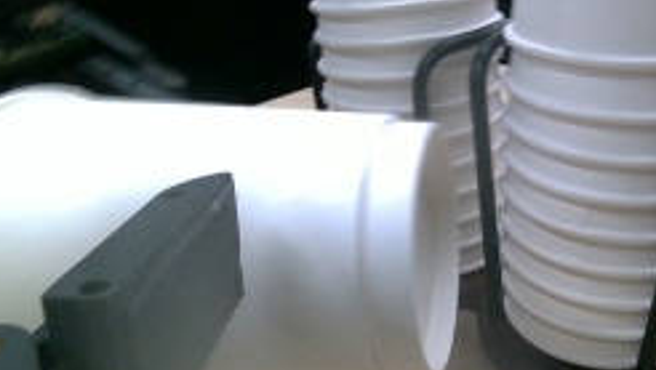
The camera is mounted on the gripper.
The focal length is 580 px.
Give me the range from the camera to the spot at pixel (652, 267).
17.7 centimetres
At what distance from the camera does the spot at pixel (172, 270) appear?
7.5 centimetres
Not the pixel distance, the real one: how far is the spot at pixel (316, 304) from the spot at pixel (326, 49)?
17.0 centimetres
